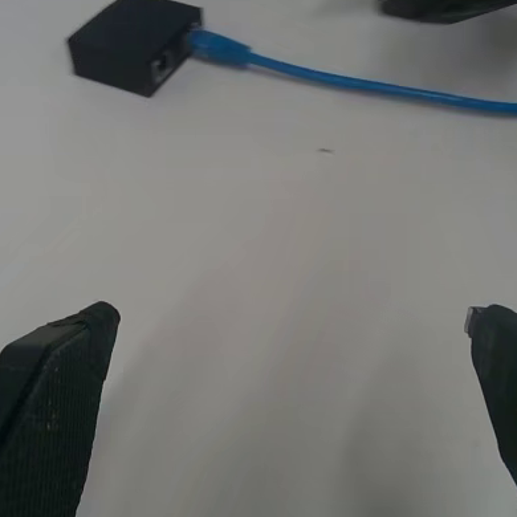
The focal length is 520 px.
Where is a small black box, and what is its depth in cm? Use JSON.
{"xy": [134, 44], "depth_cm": 22.5}
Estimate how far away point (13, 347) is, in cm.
7.6
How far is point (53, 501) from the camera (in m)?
0.072
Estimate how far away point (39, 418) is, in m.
0.068
